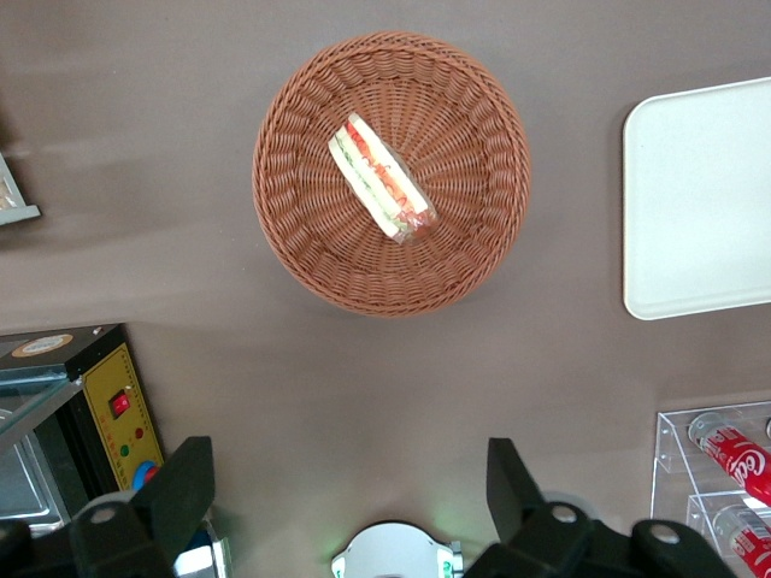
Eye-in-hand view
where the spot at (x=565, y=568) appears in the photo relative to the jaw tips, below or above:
below
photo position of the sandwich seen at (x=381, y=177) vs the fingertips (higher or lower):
higher
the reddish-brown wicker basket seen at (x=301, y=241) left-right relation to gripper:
left
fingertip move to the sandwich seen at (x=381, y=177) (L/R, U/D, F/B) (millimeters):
right by 7 / up by 116 / forward by 307
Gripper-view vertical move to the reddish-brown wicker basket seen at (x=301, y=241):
up
